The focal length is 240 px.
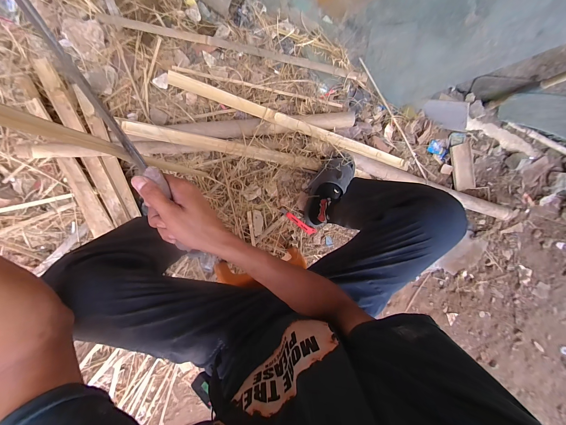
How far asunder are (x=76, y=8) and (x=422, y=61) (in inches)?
43.58

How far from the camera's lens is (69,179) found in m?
0.721

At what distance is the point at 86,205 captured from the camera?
734mm

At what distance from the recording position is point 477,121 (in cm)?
99.8

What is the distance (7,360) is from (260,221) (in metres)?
0.692

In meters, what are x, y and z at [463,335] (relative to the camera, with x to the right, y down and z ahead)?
(0.796, 0.544, 1.050)

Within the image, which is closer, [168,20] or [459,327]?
[168,20]

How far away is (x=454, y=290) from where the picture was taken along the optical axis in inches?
41.41

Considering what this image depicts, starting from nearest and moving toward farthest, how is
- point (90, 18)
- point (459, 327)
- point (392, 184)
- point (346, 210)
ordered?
point (392, 184)
point (346, 210)
point (90, 18)
point (459, 327)

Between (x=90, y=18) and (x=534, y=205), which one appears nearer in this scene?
(x=90, y=18)

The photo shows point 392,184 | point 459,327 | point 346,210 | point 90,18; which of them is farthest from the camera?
point 459,327

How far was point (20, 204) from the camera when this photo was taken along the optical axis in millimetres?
727

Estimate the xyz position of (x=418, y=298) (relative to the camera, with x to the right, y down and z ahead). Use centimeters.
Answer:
(58.4, 37.0, 102.3)

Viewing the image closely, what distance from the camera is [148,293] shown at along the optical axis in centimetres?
39.7

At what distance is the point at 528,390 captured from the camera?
44.16 inches

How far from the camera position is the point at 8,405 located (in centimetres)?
23.1

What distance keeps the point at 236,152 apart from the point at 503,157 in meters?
1.141

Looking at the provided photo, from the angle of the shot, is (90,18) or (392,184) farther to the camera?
(90,18)

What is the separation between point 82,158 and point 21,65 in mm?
346

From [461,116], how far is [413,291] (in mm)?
721

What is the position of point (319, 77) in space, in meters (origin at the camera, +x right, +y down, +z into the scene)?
(0.137, -0.501, 0.882)

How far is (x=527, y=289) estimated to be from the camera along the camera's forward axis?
1.101m

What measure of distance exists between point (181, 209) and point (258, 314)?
30.9 cm
